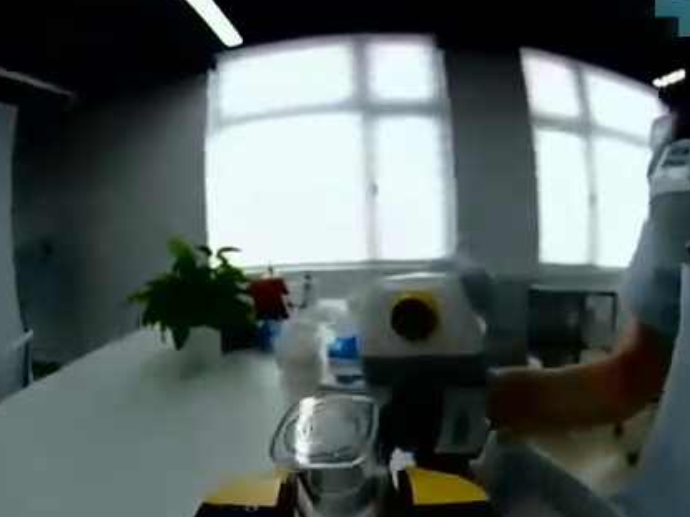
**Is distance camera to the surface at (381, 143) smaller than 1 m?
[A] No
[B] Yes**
A

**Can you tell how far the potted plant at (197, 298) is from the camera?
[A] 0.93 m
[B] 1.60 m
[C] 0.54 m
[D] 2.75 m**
A

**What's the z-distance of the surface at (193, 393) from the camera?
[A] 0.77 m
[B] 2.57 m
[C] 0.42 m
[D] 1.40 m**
A

